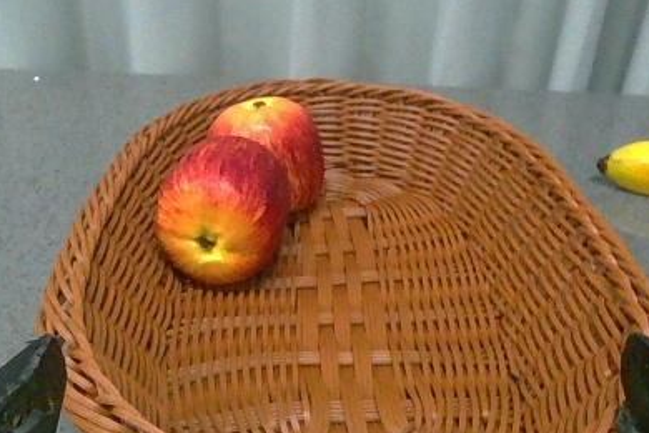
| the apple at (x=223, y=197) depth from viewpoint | 31.1 centimeters |
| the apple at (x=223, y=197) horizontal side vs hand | Left |
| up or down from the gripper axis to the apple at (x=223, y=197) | Down |
